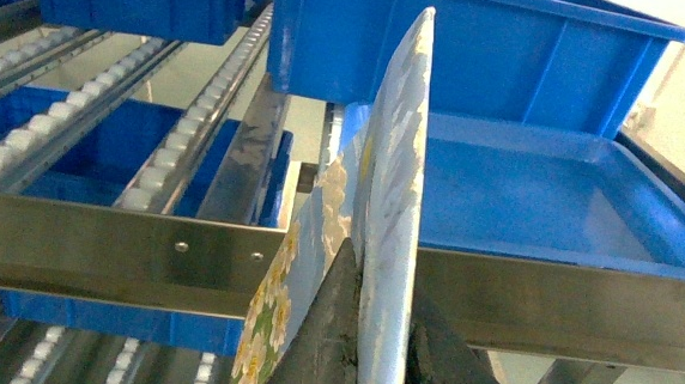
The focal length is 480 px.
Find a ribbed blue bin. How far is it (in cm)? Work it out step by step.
Location: (533, 50)
Edges: (276, 8), (655, 66)
Span in pixels = sqrt((655 - 276)^2 + (66 - 8)^2) = 383 px
Real span: about 40.2 cm
Distance from the camera = focal length * real span / span in pixels = 480 * 40.2 / 383 = 50.4 cm
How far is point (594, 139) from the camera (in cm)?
52.3
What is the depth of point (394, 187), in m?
0.084
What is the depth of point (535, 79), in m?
0.507
